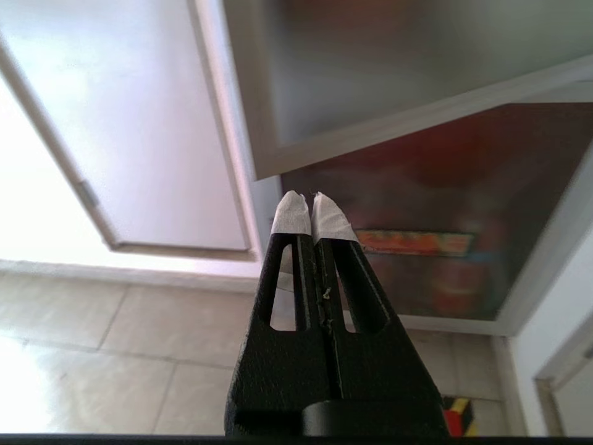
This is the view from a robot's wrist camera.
Prompt: I want to know how far the surface at 535,333 is from the surface at 385,42.
Response: 96.4 centimetres.

Prompt: Find the difference in distance from the camera, the surface at 468,328 versus the surface at 425,260.
Response: 18.8 centimetres.

Prompt: What distance is the surface at 385,42 from the camera at?
Response: 40.7 centimetres.

Prompt: Distance, the surface at 104,155 to the surface at 46,266?
Response: 76.1 centimetres.

Prompt: Could you estimate how far the surface at 46,266 is from the camera?
Response: 161.2 centimetres.

